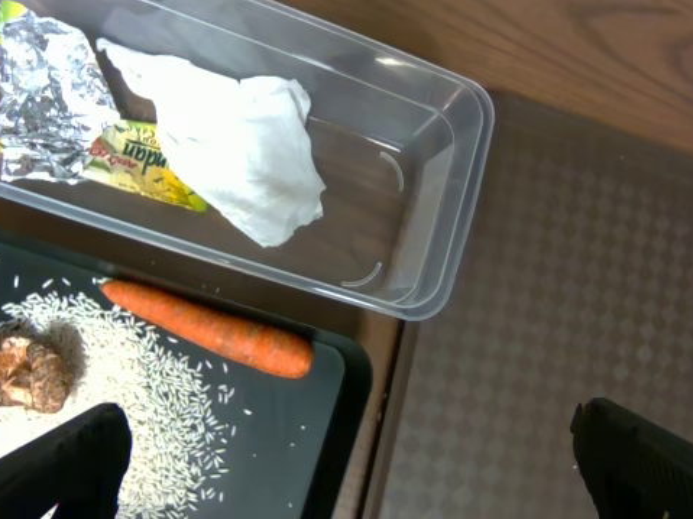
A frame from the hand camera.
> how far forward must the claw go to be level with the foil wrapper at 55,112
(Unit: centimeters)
22.1 centimeters
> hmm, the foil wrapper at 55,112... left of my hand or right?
left
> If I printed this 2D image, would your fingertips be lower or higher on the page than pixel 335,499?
higher
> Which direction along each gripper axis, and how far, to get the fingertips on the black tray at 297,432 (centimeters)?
left by 3.6 centimeters, down by 16.4 centimeters, forward by 15.4 centimeters
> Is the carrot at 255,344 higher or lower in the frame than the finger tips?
higher
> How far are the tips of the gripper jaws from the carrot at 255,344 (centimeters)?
19.8 centimeters
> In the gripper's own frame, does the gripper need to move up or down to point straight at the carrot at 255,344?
down
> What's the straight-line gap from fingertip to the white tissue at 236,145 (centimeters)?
23.3 centimeters
